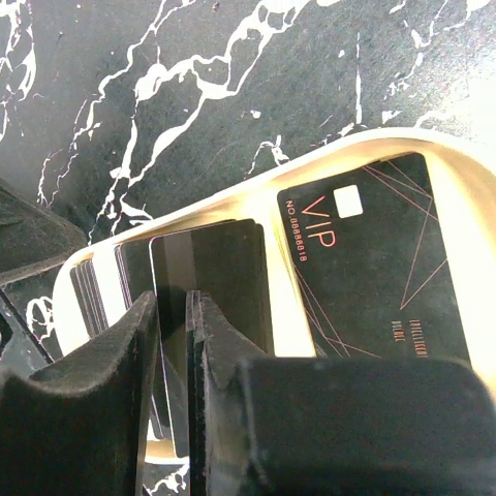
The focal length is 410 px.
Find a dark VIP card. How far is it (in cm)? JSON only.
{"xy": [363, 226], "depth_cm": 14.9}
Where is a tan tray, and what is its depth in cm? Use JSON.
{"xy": [477, 183], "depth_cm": 13.2}
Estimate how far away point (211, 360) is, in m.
0.08
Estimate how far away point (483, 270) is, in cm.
13.6
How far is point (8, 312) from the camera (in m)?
0.30
